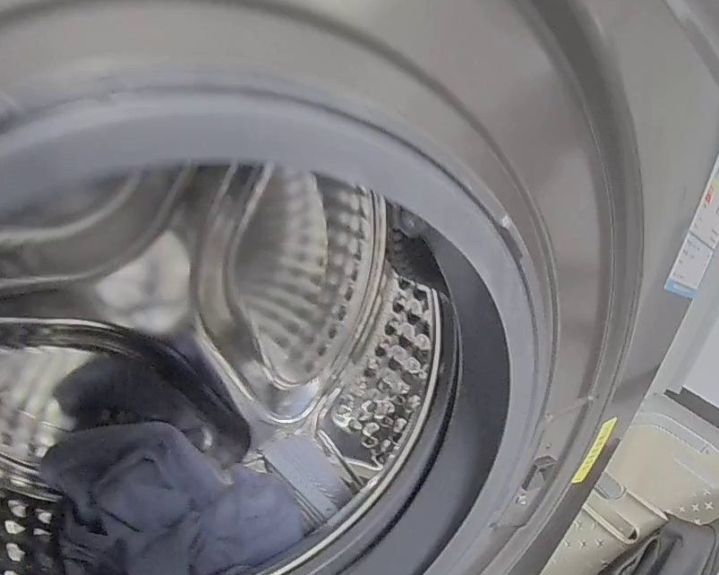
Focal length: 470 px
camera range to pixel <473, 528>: 24.9 cm
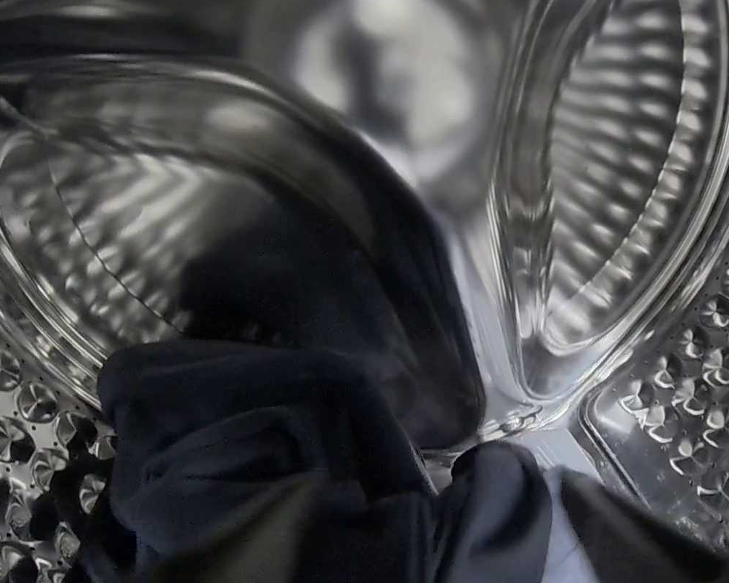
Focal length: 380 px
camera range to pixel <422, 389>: 24.3 cm
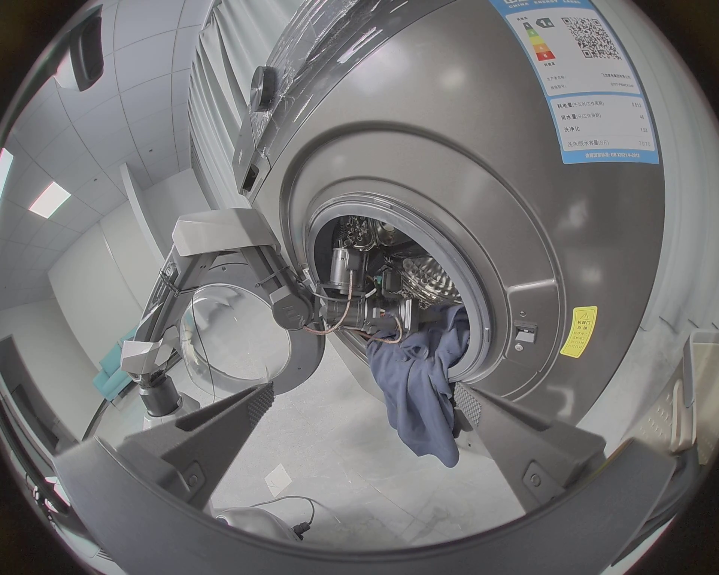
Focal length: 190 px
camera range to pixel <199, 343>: 41.7 cm
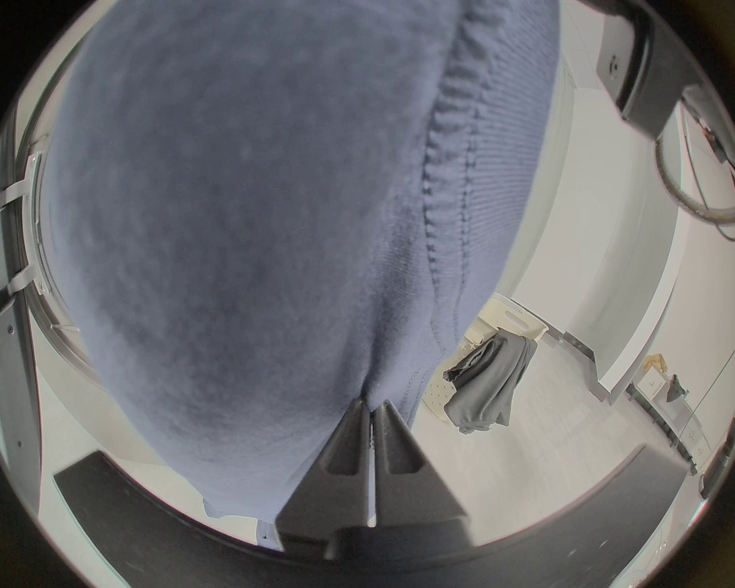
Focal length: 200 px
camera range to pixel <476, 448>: 45.8 cm
